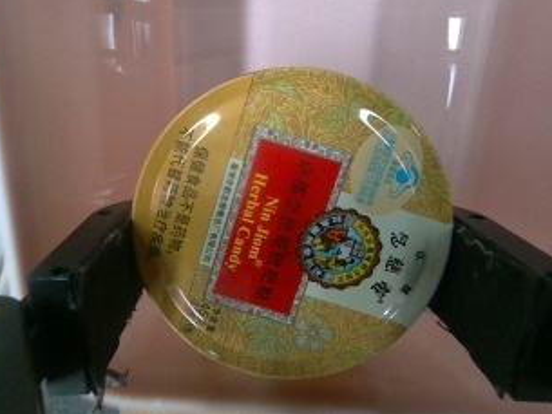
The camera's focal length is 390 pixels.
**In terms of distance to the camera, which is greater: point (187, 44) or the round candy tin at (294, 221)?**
Point (187, 44) is further away.

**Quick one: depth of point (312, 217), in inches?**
3.3 inches or so.

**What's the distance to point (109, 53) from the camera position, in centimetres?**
Its depth is about 18.0 centimetres.

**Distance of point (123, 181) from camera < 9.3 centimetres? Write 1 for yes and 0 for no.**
0

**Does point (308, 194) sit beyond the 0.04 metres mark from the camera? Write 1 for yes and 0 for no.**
1

